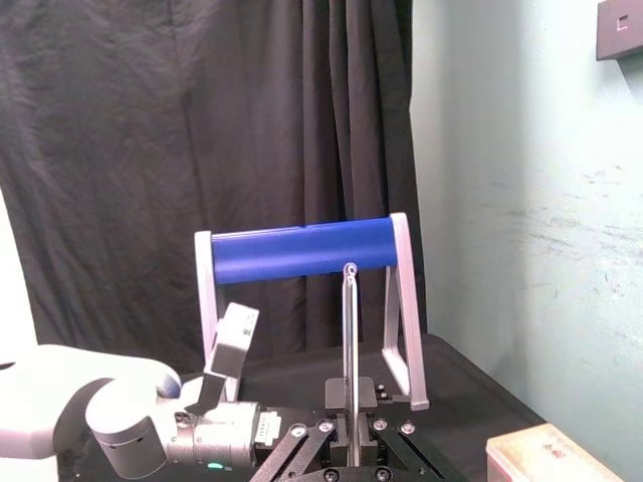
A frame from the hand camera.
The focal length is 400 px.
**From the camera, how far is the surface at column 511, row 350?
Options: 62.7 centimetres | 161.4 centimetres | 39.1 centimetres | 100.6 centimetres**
100.6 centimetres

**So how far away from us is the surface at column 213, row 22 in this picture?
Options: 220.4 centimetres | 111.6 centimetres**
111.6 centimetres

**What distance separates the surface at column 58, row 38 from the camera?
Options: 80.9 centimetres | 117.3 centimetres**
117.3 centimetres

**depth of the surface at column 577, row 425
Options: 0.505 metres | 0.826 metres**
0.826 metres

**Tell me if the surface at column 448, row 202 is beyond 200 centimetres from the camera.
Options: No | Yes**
No

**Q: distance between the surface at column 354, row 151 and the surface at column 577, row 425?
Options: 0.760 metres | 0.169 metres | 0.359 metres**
0.760 metres

